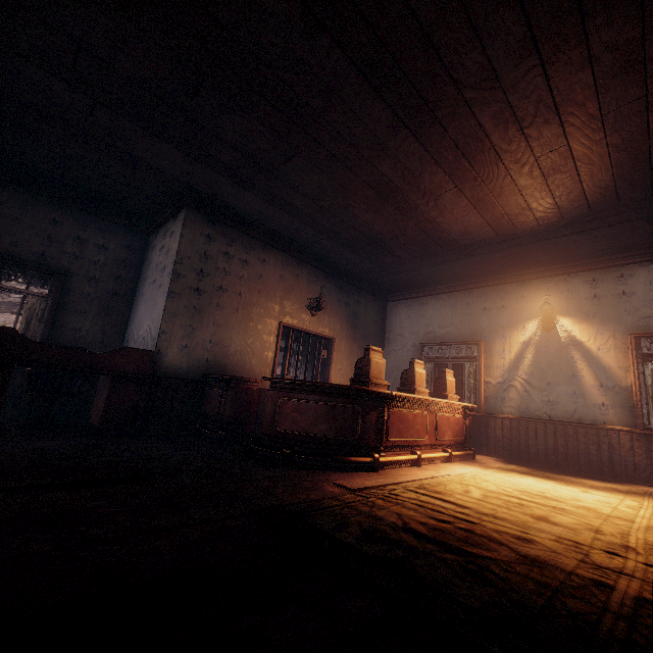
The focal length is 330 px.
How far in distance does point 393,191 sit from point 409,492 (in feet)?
13.3

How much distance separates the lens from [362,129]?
388 centimetres

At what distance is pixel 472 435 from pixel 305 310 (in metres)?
4.56

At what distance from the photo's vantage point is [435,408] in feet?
17.6

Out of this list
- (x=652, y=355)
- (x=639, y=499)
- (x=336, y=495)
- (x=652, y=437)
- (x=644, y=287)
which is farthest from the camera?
(x=652, y=355)

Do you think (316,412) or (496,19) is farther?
(316,412)

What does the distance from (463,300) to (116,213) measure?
7852mm

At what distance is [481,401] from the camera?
7.10 m

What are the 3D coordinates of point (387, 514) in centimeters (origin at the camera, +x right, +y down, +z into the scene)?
(43, 133, 231)

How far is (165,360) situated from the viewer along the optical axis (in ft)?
17.0

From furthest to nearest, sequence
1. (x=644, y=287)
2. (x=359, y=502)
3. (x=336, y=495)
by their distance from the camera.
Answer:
(x=644, y=287)
(x=336, y=495)
(x=359, y=502)

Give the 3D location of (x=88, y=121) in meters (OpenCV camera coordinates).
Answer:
(-3.09, -2.65, 4.23)

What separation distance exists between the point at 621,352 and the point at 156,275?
8.39 meters

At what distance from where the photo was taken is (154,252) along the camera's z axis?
6418mm

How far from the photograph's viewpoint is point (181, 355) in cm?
534

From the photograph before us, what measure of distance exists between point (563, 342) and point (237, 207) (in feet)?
22.0

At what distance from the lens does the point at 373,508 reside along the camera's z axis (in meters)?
2.42

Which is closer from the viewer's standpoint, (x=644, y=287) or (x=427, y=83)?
(x=427, y=83)

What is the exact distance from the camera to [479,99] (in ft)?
11.0

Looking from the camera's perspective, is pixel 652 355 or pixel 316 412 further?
pixel 652 355

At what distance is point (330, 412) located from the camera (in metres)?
3.98

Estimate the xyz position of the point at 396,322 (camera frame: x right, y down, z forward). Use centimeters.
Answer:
(198, -10, 924)

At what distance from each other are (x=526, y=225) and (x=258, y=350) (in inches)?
206
